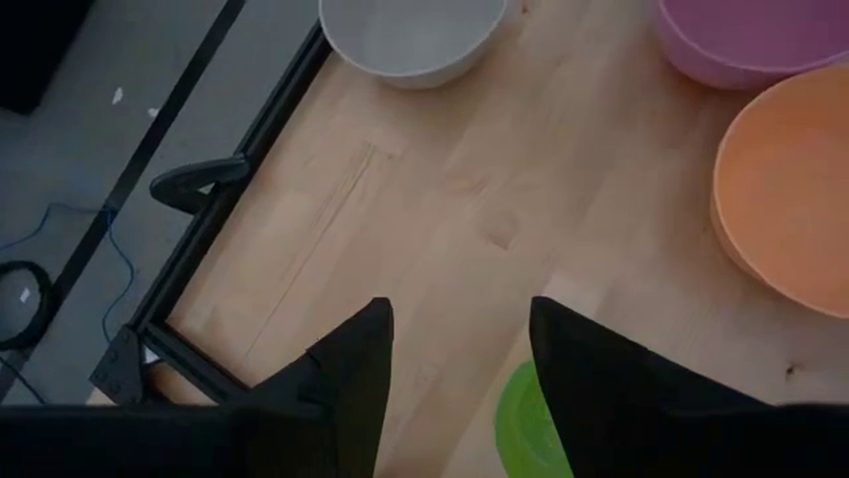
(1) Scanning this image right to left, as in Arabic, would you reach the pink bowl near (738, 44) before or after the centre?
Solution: Before.
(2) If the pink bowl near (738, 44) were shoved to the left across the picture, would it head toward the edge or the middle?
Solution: The middle.
